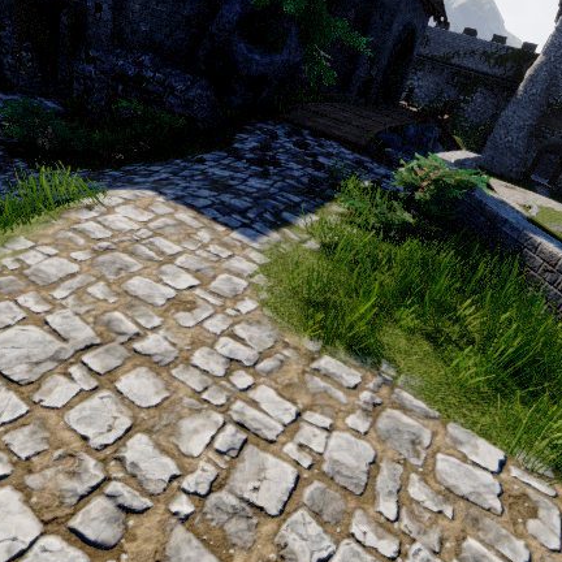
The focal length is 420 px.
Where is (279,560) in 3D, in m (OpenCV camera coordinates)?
(-0.01, 1.35, 2.00)

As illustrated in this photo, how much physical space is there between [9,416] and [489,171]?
44945 mm

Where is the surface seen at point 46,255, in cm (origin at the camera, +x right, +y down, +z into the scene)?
(-206, -22, 363)

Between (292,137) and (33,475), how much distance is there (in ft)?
30.9

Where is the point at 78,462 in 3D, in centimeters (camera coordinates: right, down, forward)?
(-106, 95, 216)

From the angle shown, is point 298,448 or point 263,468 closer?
point 263,468

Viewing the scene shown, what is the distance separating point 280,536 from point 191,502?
1.58ft

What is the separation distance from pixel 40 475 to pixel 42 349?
94 cm

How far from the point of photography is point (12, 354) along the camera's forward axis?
8.69ft

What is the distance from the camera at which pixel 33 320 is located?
294 centimetres

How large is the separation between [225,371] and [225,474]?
0.82 m

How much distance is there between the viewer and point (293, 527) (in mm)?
2158

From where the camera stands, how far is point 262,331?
137 inches

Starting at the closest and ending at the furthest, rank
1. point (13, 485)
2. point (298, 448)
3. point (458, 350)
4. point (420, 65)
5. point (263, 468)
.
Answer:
1. point (13, 485)
2. point (263, 468)
3. point (298, 448)
4. point (458, 350)
5. point (420, 65)

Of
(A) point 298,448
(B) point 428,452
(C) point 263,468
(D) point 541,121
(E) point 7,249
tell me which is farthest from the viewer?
(D) point 541,121

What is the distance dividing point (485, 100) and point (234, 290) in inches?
1860

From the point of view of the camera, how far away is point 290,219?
5796mm

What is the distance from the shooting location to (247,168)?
7.61m

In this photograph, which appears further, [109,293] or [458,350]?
[458,350]

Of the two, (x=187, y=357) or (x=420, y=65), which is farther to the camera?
(x=420, y=65)

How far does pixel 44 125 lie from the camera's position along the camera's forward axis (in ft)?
30.0

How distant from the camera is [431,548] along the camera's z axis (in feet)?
7.36

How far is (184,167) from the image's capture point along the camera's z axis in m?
7.57
